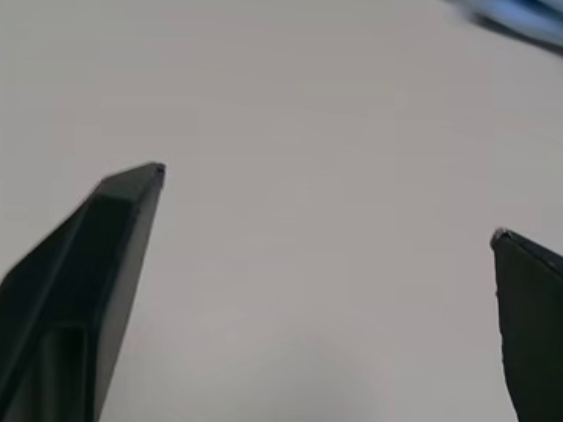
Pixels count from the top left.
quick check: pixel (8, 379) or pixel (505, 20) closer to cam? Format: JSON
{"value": "pixel (8, 379)"}
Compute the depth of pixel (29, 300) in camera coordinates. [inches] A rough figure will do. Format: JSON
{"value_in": 3}
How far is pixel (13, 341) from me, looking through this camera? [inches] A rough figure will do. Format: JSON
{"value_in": 3}
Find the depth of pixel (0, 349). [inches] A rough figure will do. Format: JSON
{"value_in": 3}
